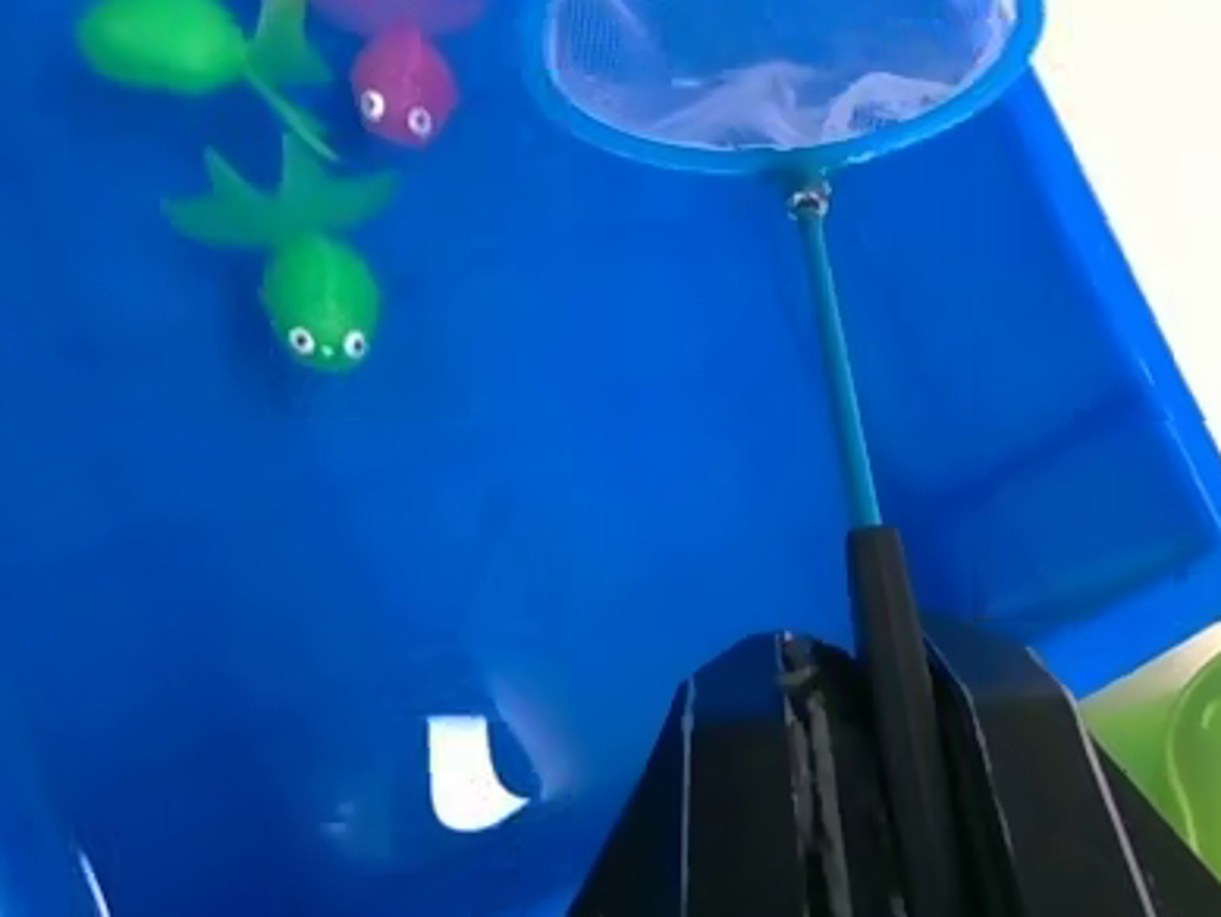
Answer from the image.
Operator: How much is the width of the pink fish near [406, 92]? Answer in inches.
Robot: Something like 0.7 in.
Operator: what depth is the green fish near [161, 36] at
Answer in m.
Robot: Close to 0.201 m.
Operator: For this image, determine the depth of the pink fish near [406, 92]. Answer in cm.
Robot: The camera is 22.4 cm from the pink fish near [406, 92].
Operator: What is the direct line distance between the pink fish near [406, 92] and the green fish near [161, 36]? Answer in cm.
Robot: It's about 4.1 cm.
